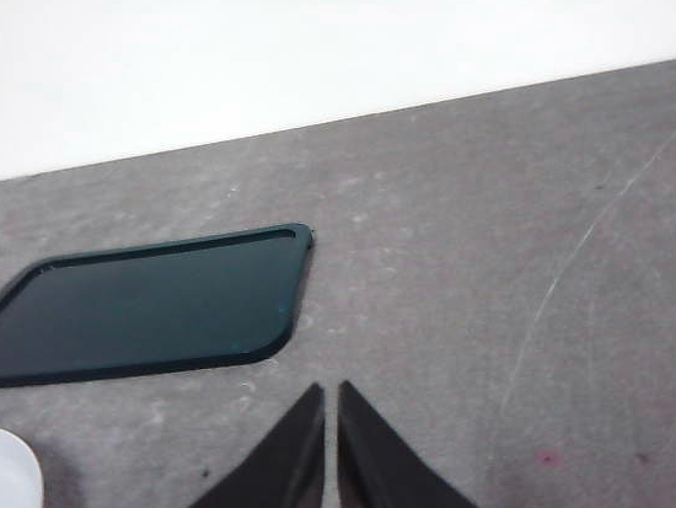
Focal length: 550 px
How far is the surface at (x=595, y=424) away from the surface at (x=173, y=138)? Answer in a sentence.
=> The direct distance between the surface at (x=595, y=424) and the surface at (x=173, y=138) works out to 0.624 meters.
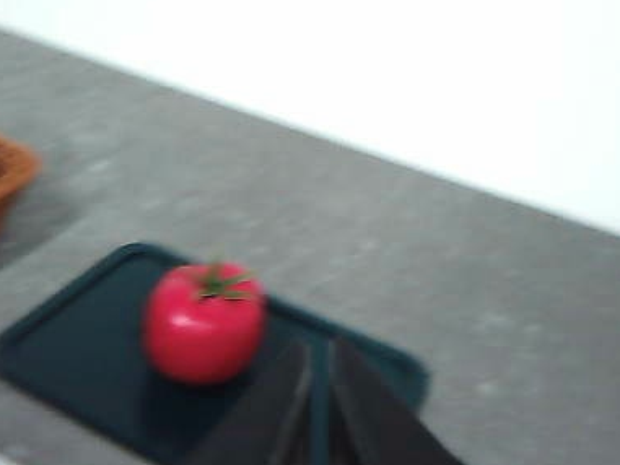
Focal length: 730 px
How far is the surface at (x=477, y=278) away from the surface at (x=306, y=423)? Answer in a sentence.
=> The direct distance between the surface at (x=477, y=278) and the surface at (x=306, y=423) works out to 0.529 meters.
